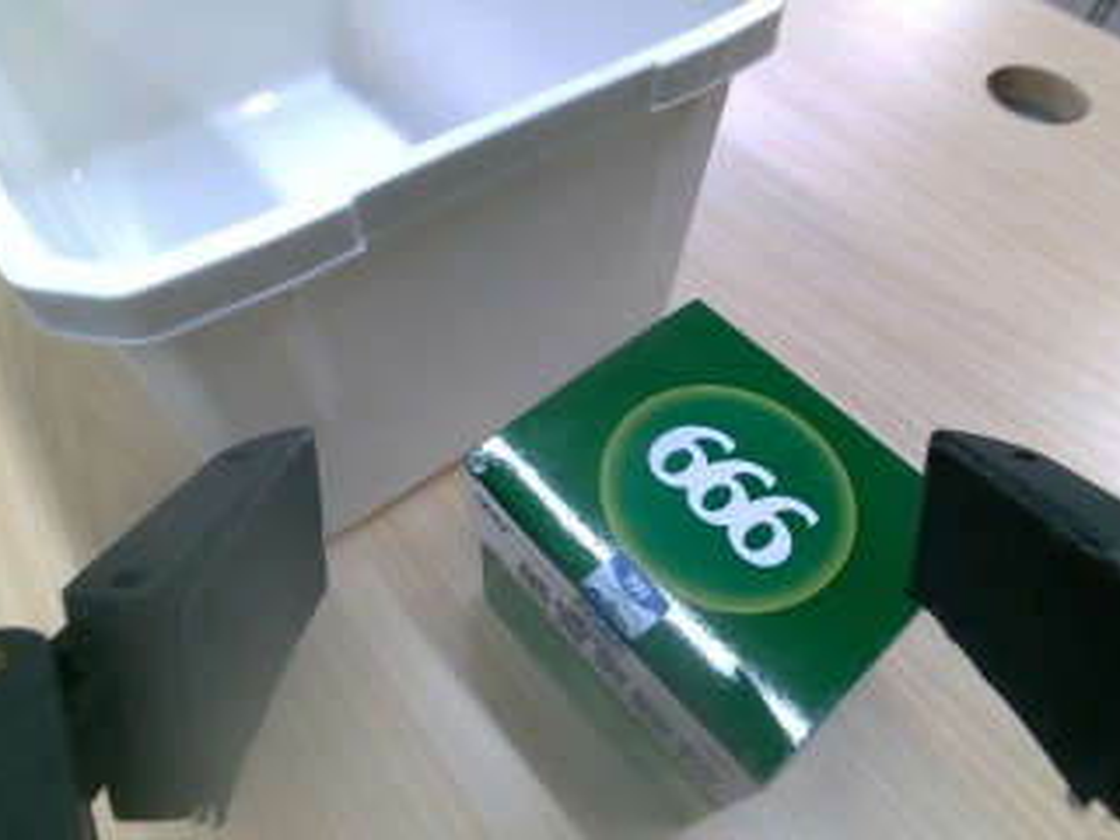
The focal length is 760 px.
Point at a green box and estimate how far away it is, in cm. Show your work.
Position in the image: (698, 509)
Edges: (564, 390), (842, 691)
Span in the image = √((842 - 564)² + (691 - 390)²) = 410 px
True span ≈ 8.2 cm
Distance from the camera = focal length × true span / span in the image = 760 × 8.2 / 410 = 15.2 cm
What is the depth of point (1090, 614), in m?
0.072
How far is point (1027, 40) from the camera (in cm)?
40.2
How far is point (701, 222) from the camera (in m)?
0.320
